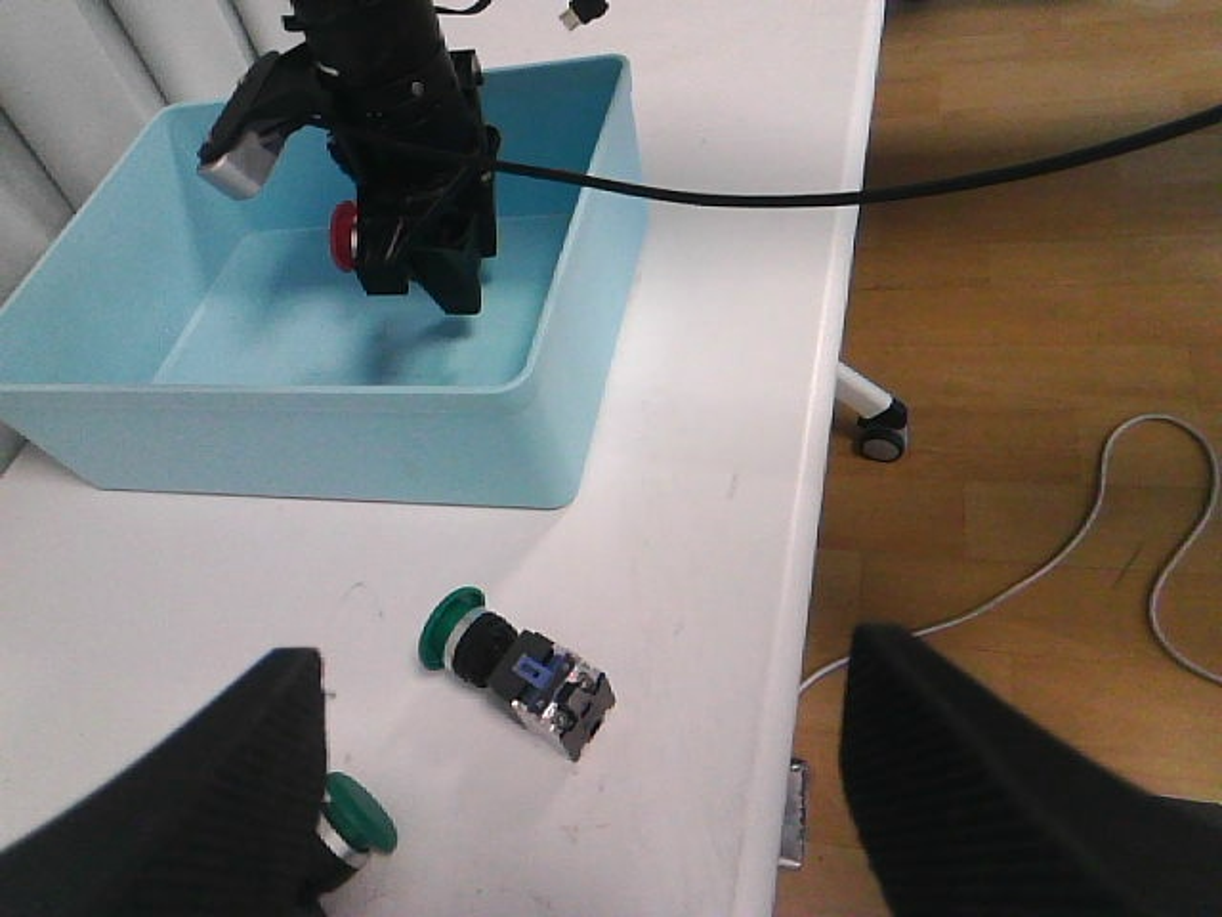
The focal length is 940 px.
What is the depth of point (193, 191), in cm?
57.5
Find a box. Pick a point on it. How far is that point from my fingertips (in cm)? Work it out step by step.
Where the fingertips would meet: at (608, 687), depth ≈ 11.6 cm
Box: at (188, 344), depth ≈ 56.8 cm
Forward = object depth − fingertip depth = 56.8 − 11.6 = 45.2 cm
Right of the fingertips ≈ -25.4 cm
Down from the fingertips ≈ -7.8 cm
Straight-line distance = √(forward² + right² + down²) = √(45.2² + (-25.4)² + (-7.8)²) = 52.4 cm
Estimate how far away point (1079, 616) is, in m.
1.173
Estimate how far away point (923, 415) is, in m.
1.409
